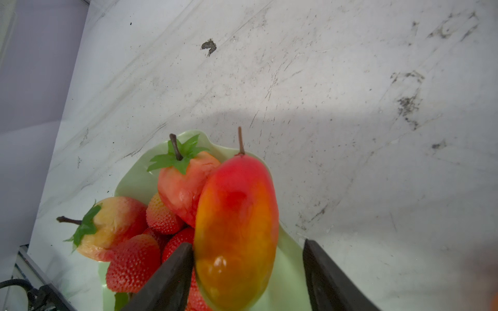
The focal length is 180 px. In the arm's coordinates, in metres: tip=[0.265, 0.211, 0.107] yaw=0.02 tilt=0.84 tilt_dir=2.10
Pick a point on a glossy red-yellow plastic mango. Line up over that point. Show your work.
Glossy red-yellow plastic mango: at (237, 215)
Where the gripper would land: (244, 250)
Offset right in the picture ≈ 0.002 m
Offset up in the picture ≈ 0.018 m
Picture right, in the arm's axes = (cos(yaw), sin(yaw)) = (cos(0.02), sin(0.02)) = (1.000, 0.020)
Picture up, in the arm's axes = (-sin(yaw), cos(yaw)) = (-0.020, 1.000)
Move = offset right * picture right + offset up * picture up = 0.002 * (1.000, 0.020) + 0.018 * (-0.020, 1.000) = (0.002, 0.018) m
Target = tip + move = (0.265, 0.211) + (0.002, 0.018) = (0.267, 0.229) m
Distance to move = sqrt(0.002^2 + 0.018^2) = 0.018 m
Lined up already (within 0.02 m)? 0.018 < 0.02, so yes
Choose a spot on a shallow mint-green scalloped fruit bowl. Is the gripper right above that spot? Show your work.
Shallow mint-green scalloped fruit bowl: at (135, 178)
Where the gripper would land: (244, 250)
Offset right in the picture ≈ -0.156 m
Offset up in the picture ≈ 0.046 m
Picture right, in the arm's axes = (cos(yaw), sin(yaw)) = (cos(0.02), sin(0.02)) = (1.000, 0.020)
Picture up, in the arm's axes = (-sin(yaw), cos(yaw)) = (-0.020, 1.000)
Move = offset right * picture right + offset up * picture up = -0.156 * (1.000, 0.020) + 0.046 * (-0.020, 1.000) = (-0.157, 0.043) m
Target = tip + move = (0.265, 0.211) + (-0.157, 0.043) = (0.108, 0.254) m
Distance to move = sqrt((-0.157)^2 + 0.043^2) = 0.163 m
Lined up (within 0.02 m)? 0.163 >= 0.02, so no
